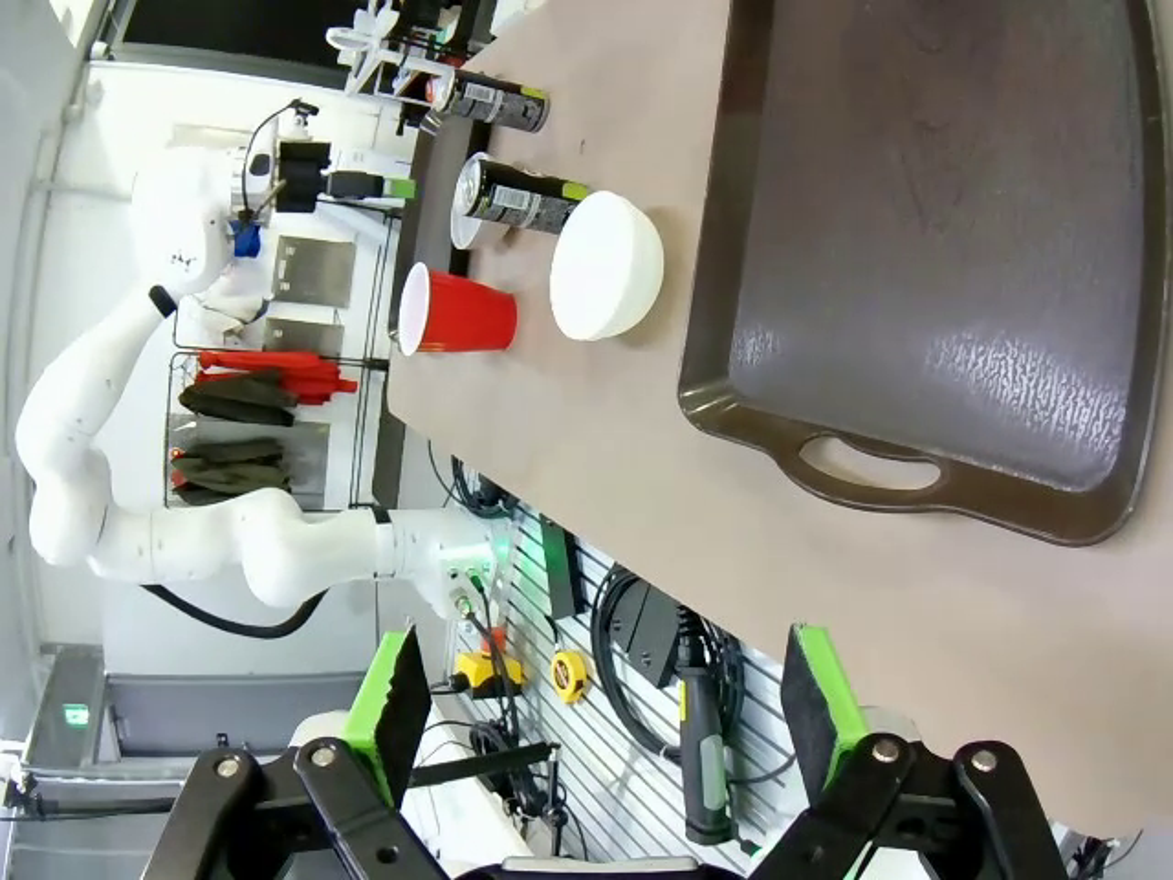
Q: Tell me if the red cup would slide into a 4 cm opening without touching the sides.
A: no
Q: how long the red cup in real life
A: about 12.7 cm
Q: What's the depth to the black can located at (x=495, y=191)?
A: about 52.4 cm
